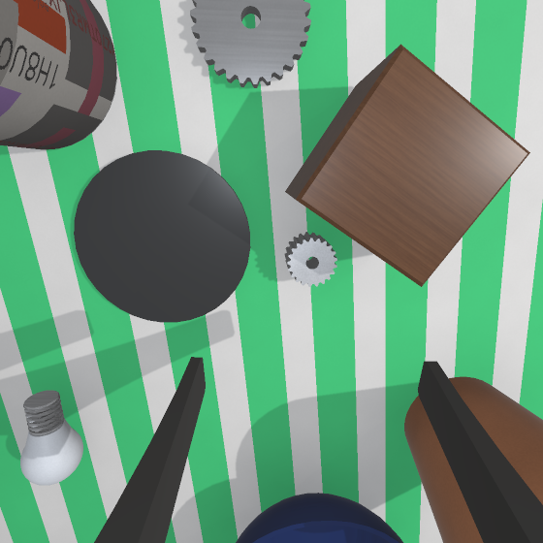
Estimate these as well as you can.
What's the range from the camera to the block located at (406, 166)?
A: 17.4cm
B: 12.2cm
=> B
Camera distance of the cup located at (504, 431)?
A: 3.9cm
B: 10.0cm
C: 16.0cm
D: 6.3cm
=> C
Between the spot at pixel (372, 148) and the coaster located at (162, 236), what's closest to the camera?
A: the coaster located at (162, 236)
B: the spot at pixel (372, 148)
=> B
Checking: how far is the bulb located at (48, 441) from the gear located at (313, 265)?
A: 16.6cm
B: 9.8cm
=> A
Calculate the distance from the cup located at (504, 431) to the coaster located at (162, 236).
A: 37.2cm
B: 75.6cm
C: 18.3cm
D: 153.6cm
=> C
